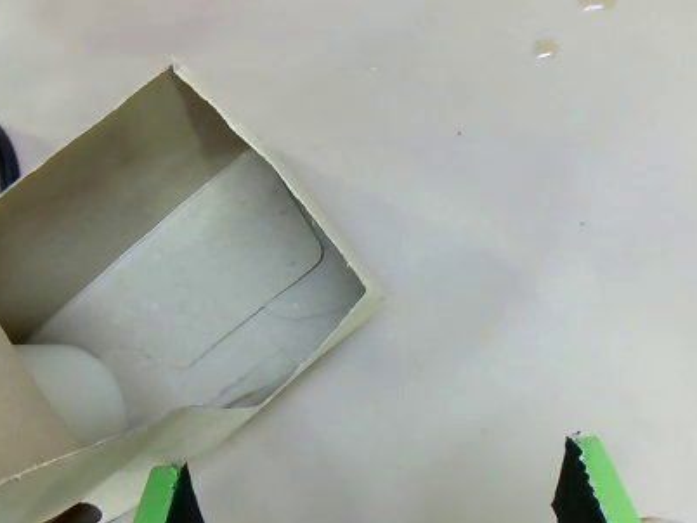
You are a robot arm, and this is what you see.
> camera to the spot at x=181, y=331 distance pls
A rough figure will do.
10 in or so.
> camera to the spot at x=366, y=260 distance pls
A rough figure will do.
10 in or so.
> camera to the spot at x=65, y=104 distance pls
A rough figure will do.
11 in or so.
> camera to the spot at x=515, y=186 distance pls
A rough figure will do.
9 in or so.
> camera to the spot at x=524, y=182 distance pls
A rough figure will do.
9 in or so.
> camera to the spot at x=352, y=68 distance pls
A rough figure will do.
10 in or so.
